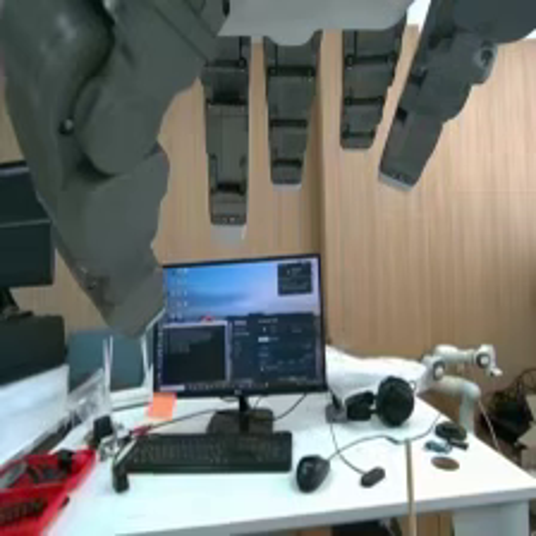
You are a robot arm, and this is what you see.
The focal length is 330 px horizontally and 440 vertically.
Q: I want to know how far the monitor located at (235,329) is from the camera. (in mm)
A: approximately 1039 mm
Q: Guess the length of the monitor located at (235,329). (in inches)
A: approximately 20.8 in
